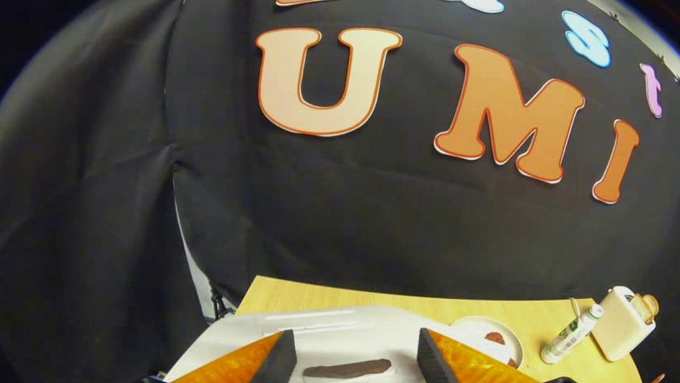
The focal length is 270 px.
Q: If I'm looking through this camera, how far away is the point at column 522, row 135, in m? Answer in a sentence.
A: From where the picture was taken, the point at column 522, row 135 is about 0.453 m away.
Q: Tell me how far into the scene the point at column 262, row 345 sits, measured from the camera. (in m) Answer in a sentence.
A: The distance from the camera to the point at column 262, row 345 is 0.113 m.
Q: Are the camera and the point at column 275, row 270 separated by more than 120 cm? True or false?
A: false
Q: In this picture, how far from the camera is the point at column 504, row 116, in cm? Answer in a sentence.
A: From the lens, the point at column 504, row 116 is about 44.9 cm away.
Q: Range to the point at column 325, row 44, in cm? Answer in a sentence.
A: The estimated depth of the point at column 325, row 44 from the camera is 47.9 cm.
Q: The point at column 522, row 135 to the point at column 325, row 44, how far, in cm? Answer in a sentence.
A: The point at column 522, row 135 and the point at column 325, row 44 are 46.8 cm apart.
